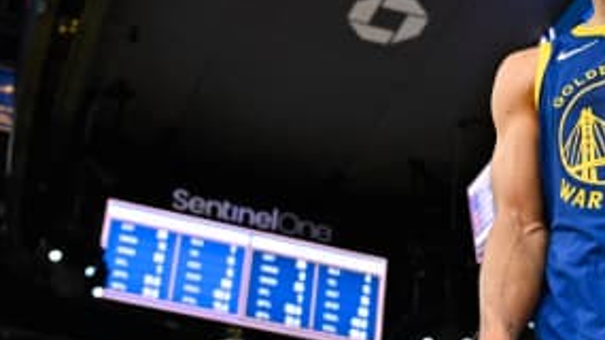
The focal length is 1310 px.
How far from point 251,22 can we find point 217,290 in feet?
6.28

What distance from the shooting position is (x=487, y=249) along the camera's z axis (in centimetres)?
216

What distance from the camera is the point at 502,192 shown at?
2.21 metres

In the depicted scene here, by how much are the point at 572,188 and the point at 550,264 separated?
0.13 m

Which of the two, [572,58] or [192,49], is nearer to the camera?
[572,58]

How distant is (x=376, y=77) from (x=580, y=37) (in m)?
6.38

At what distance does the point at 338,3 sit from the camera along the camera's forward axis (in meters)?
7.85

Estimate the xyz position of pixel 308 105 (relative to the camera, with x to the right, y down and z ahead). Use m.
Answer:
(0.04, -0.45, 9.04)

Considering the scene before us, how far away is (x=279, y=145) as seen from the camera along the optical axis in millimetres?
9599

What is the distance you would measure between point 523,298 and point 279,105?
23.2ft

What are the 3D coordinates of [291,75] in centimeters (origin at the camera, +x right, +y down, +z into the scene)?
(-7, -62, 868)

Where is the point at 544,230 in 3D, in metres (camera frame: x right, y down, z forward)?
(0.40, 0.10, 2.14)

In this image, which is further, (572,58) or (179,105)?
(179,105)

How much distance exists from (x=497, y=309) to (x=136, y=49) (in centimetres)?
688

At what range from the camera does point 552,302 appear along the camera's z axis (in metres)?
2.00

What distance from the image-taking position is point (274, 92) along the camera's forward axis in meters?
8.94

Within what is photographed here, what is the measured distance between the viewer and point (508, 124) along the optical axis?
2.27 metres

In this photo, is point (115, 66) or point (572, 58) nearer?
point (572, 58)

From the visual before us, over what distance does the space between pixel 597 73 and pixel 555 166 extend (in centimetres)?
17

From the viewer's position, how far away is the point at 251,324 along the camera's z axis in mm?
8920

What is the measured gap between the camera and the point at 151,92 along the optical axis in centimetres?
916
